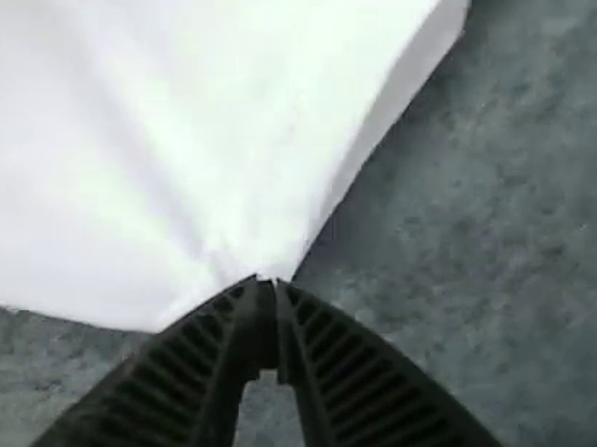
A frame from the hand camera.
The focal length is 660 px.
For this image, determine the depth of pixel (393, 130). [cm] 16.3 centimeters or so.
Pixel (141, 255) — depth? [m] The camera is 0.159 meters from pixel (141, 255).
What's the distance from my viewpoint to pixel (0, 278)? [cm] Roughly 16.2 centimeters from the viewpoint.
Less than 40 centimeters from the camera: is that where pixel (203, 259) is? Yes.
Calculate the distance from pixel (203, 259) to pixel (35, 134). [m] Around 0.047 meters, point to point.
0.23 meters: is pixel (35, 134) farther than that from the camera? No.
